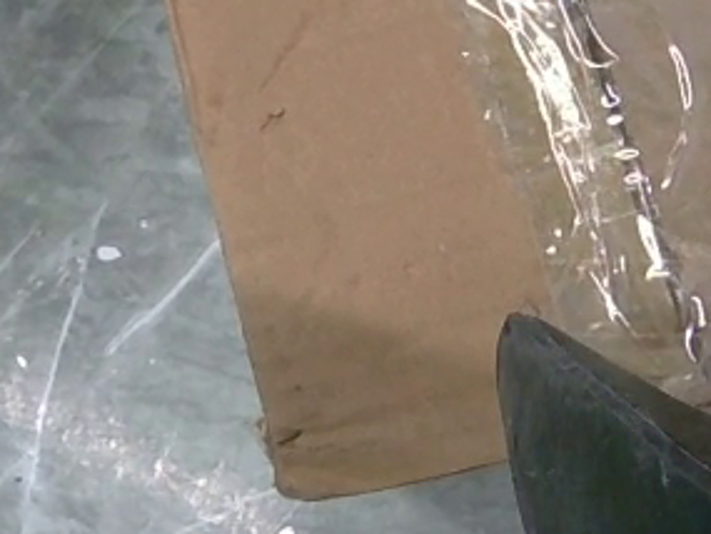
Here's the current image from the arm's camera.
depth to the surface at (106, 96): 32 cm.
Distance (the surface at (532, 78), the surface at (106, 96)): 18 cm.
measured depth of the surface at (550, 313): 19 cm.
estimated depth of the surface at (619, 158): 19 cm.
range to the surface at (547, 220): 19 cm.
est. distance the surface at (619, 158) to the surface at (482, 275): 3 cm.
